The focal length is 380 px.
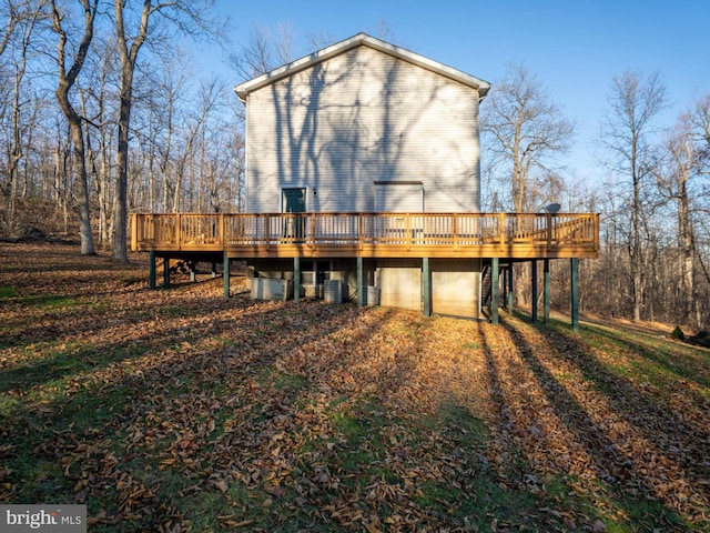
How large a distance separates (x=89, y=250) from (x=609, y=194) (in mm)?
34467

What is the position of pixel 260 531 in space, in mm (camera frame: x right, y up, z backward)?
(-806, -2247, -3195)

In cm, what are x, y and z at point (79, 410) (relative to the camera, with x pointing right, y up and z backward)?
(-321, -168, -439)

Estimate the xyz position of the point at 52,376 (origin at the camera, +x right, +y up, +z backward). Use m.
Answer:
(-4.03, -1.47, -5.02)

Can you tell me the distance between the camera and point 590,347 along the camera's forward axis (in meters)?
9.87

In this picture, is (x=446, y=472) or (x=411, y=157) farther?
(x=411, y=157)

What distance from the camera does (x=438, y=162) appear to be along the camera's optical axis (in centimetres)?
1323

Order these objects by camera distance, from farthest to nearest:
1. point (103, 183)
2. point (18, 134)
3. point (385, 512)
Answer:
1. point (103, 183)
2. point (18, 134)
3. point (385, 512)

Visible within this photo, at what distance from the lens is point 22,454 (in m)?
3.57

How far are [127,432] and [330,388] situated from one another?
2702 millimetres

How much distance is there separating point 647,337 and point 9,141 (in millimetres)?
40663

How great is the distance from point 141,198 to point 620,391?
4425cm

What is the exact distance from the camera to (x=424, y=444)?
4.73 m

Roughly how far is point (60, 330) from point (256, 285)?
5.17m

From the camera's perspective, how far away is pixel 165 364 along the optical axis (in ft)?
19.1

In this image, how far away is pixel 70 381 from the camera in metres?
4.95

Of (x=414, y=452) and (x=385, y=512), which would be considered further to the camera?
(x=414, y=452)

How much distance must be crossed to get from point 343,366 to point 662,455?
15.5 feet

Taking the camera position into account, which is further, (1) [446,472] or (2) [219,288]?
(2) [219,288]

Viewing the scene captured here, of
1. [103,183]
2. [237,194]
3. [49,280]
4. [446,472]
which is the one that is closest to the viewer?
[446,472]

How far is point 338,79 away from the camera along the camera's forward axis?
13.7 metres

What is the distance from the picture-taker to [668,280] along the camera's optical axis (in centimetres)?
3106
